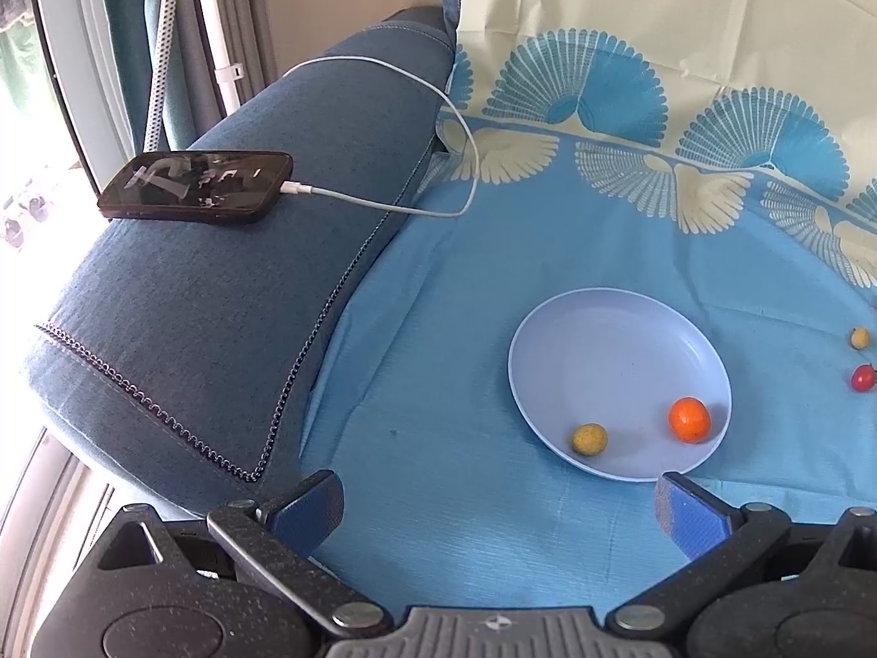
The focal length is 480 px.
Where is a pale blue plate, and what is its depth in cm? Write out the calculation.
Position in the image: (610, 357)
Opposite edges: (515, 333), (723, 437)
Apparent size = sqrt((723 - 515)^2 + (437 - 333)^2) = 233 px
Actual size ≈ 19.3 cm
Depth = focal length * actual size / apparent size = 480 * 19.3 / 233 = 39.8 cm
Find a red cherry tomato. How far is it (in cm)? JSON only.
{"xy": [864, 378], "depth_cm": 40.3}
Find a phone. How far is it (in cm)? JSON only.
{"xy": [234, 186], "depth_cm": 28.2}
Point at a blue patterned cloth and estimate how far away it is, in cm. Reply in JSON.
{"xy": [732, 220], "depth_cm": 56.0}
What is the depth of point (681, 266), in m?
0.50
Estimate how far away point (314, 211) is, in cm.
33.7
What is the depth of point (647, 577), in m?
0.30
